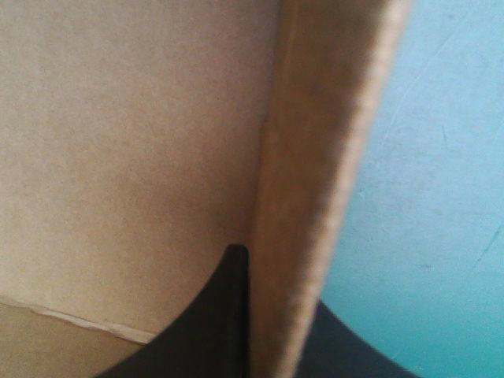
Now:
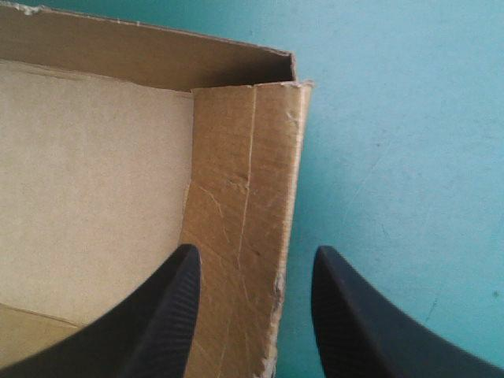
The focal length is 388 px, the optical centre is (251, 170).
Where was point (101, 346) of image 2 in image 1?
on the gripper
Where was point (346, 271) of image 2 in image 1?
on the gripper
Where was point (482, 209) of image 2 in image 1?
out of view
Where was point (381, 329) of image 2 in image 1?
on the gripper
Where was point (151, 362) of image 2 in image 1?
on the gripper
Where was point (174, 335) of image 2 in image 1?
on the gripper
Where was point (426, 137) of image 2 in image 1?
out of view
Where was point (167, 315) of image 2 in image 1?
on the gripper
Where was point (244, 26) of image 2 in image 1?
out of view
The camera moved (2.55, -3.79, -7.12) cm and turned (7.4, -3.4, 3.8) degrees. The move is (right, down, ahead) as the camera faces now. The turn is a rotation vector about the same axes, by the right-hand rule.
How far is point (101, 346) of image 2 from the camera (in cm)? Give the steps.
Match in image 1: it moves with the camera, so can't triangulate
Depth: about 6.7 cm
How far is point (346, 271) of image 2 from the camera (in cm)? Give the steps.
Match in image 1: it moves with the camera, so can't triangulate
Depth: about 10.1 cm
